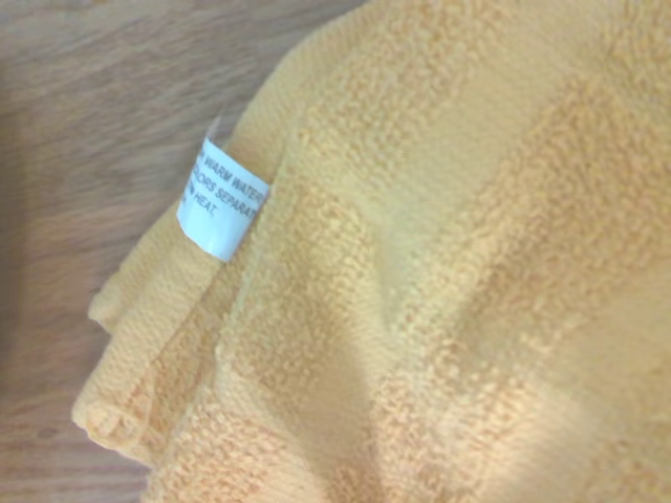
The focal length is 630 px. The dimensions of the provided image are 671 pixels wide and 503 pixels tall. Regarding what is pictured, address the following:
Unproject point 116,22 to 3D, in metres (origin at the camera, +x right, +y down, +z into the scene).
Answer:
(-0.067, -0.069, 0.187)

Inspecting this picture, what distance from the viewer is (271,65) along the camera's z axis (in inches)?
6.94

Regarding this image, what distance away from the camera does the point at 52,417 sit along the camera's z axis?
0.185 meters

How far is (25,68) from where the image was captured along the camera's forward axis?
0.632 feet

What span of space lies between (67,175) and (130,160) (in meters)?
0.021

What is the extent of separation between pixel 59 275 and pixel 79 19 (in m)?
0.077

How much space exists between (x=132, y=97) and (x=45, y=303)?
66 mm

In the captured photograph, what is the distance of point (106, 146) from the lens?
0.610 ft

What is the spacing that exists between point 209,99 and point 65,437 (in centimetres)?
10.6

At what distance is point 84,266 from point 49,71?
0.060m

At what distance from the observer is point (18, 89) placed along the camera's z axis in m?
0.193

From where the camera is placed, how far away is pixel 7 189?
19.2 centimetres

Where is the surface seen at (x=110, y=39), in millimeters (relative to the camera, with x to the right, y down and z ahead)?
(-69, -64, 187)

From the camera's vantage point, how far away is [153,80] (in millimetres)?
184

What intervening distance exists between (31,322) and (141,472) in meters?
0.055

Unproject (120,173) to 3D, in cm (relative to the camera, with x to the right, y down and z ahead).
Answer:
(-6.5, -2.4, 18.5)

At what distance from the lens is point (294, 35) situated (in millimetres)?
175

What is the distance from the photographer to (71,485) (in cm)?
18.3
